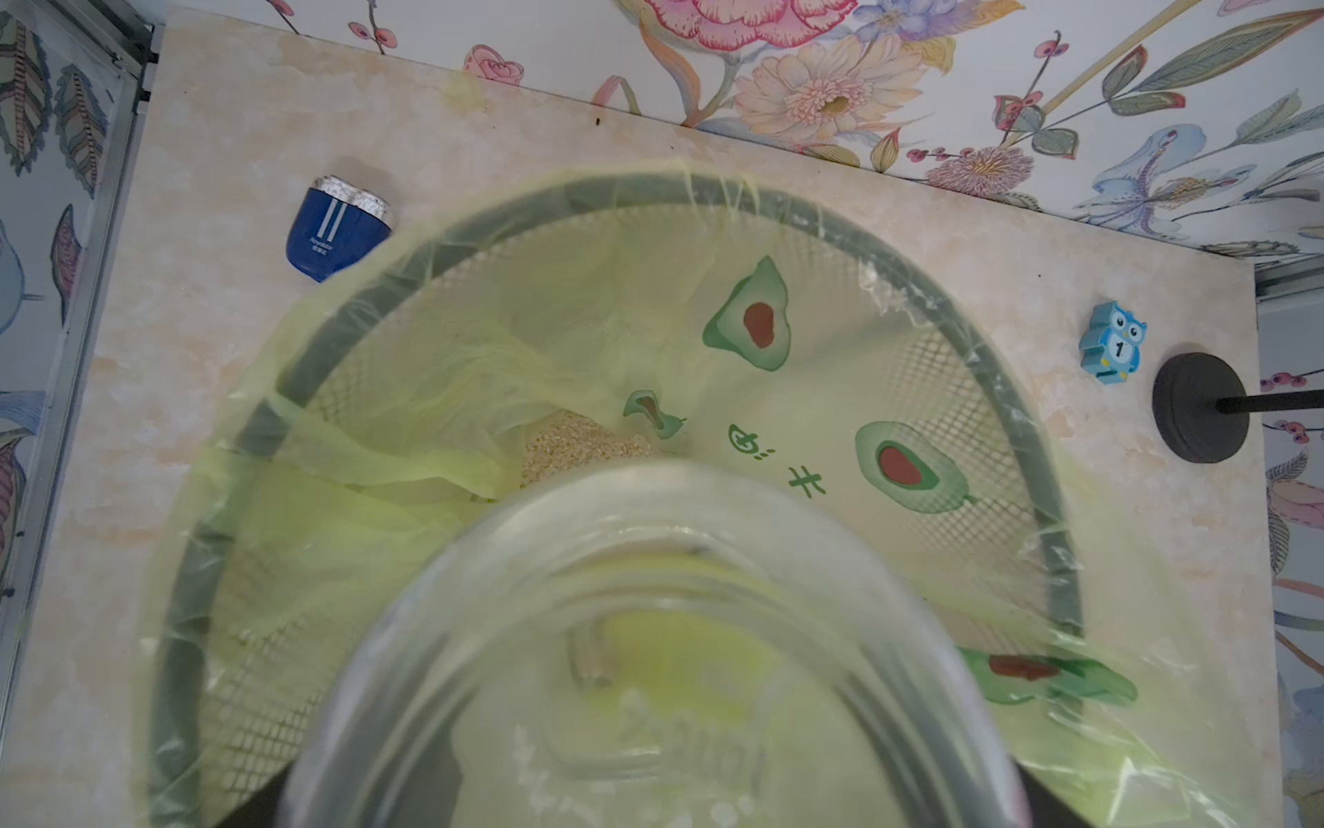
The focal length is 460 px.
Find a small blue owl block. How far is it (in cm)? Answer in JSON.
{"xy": [1110, 343], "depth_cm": 47.2}
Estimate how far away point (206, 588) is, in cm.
9.7
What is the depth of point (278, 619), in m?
0.115
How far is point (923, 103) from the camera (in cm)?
36.8
